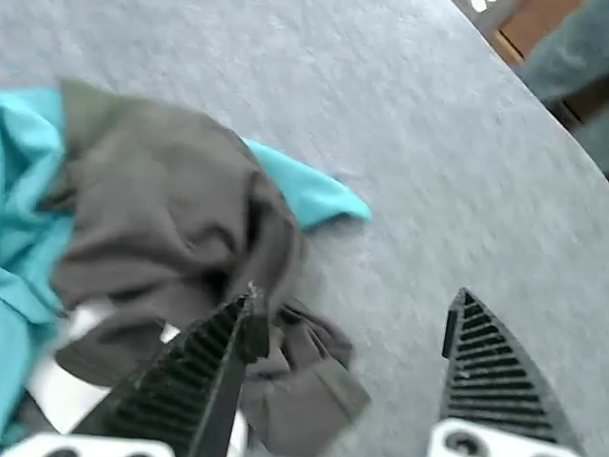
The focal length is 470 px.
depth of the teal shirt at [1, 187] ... 24.1 cm
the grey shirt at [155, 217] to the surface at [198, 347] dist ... 14.4 cm
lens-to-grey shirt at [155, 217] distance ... 23.3 cm
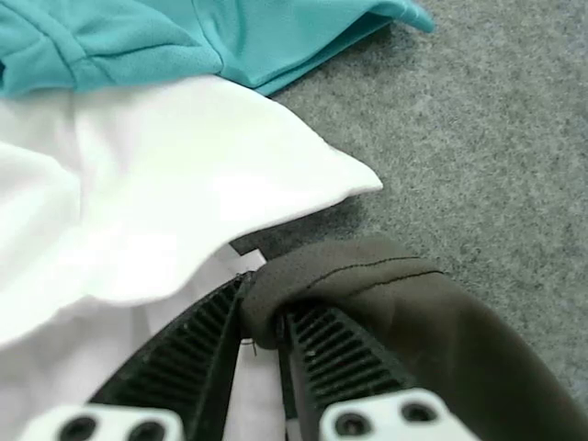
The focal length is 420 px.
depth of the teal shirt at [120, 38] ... 13.0 cm
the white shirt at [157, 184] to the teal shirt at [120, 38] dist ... 4.7 cm
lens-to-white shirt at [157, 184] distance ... 12.8 cm
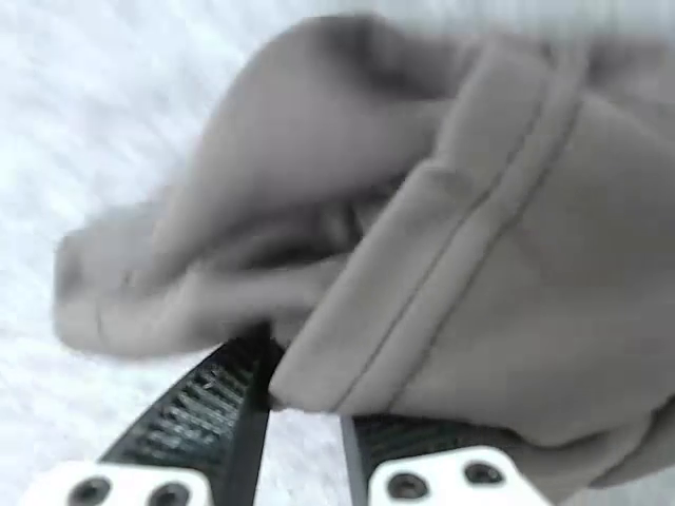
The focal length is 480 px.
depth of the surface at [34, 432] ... 16.4 cm
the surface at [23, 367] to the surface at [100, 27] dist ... 10.8 cm
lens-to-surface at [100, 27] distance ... 12.2 cm
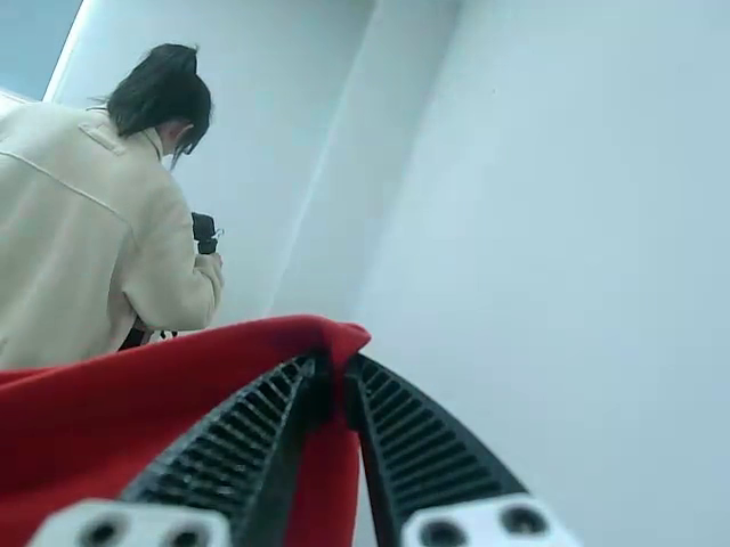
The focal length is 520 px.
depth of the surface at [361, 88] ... 168.2 cm
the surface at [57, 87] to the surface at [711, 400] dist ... 216.9 cm
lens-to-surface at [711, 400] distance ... 56.3 cm
